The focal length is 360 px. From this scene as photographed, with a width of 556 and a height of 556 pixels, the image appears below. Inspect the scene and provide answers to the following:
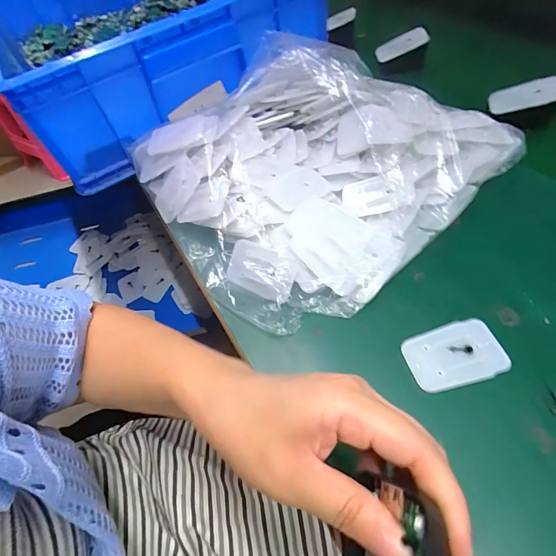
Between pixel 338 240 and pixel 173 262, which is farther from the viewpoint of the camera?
pixel 173 262

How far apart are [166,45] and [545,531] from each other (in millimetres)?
509

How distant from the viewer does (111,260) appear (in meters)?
0.755

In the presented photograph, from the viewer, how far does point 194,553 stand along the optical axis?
29.6 cm

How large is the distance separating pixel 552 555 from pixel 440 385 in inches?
4.10

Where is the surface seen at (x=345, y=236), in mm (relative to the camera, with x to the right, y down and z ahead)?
(62, -38, 326)

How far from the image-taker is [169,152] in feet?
1.285

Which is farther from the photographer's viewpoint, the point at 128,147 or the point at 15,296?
the point at 128,147

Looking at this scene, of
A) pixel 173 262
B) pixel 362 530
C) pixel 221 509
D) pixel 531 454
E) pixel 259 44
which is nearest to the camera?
pixel 362 530

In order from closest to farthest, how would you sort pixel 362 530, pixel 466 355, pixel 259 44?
pixel 362 530 → pixel 466 355 → pixel 259 44

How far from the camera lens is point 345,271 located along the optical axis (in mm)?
304

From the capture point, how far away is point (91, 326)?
276 mm

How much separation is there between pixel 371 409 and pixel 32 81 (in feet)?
1.352

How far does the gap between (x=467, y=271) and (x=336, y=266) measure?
11.3 centimetres

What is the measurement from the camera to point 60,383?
0.251 m

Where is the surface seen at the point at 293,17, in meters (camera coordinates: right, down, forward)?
(0.020, -0.333, 0.455)

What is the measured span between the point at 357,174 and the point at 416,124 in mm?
74

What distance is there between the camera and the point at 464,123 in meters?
0.367

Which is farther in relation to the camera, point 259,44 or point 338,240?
point 259,44

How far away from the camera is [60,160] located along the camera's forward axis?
40.6 cm

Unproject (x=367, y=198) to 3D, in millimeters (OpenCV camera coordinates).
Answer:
(91, -81, 359)

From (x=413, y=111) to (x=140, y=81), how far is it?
0.945 feet

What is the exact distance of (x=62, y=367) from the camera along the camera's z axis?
0.817 feet
